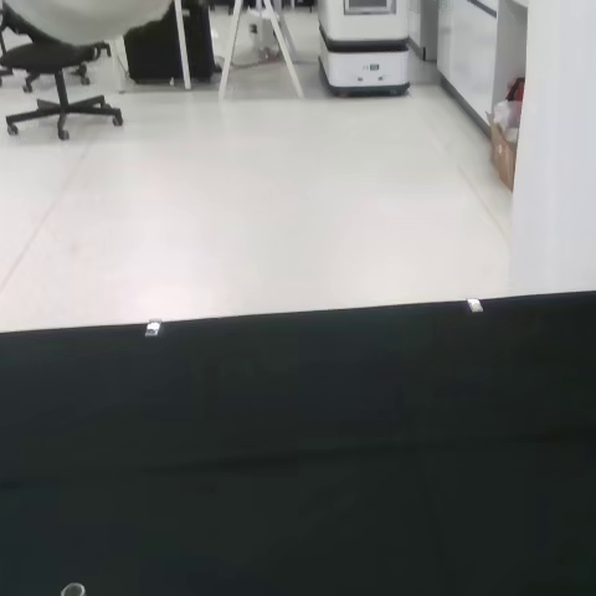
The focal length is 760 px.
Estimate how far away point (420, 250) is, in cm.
292.4
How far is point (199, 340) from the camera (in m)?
1.113
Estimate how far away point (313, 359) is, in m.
1.071
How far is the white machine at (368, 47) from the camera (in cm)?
462.1
